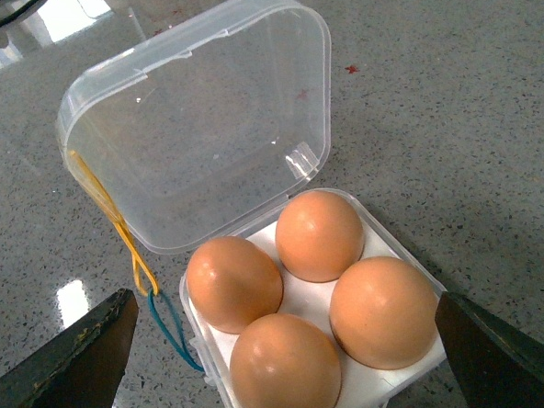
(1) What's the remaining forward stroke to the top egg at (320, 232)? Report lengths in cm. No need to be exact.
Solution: 6 centimeters
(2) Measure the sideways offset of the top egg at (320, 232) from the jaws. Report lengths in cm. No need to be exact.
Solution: Right by 2 centimeters
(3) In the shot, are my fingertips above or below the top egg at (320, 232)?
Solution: Below
